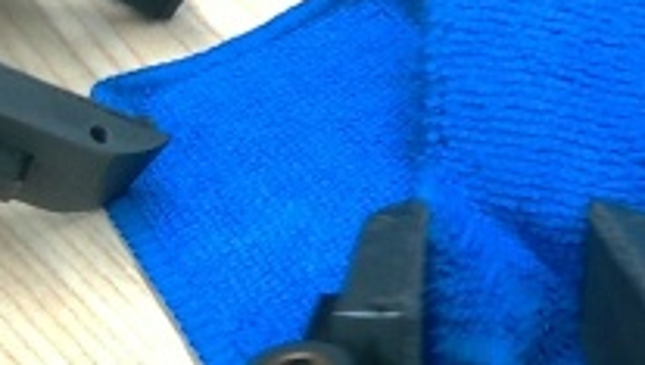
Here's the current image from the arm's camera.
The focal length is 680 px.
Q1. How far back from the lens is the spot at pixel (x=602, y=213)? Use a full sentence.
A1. From the lens, the spot at pixel (x=602, y=213) is about 8.5 cm away.

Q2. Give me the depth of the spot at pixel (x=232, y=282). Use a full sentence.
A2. The camera sees the spot at pixel (x=232, y=282) at a depth of 11.3 cm.

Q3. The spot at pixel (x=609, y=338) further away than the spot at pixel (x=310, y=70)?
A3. No.

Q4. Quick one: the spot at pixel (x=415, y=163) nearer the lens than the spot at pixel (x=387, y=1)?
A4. Yes.

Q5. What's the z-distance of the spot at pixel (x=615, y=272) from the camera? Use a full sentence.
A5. From where the picture was taken, the spot at pixel (x=615, y=272) is about 7.6 cm away.

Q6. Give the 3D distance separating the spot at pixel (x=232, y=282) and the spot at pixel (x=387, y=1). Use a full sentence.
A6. A string stretched from the spot at pixel (x=232, y=282) to the spot at pixel (x=387, y=1) would measure 7.0 cm.

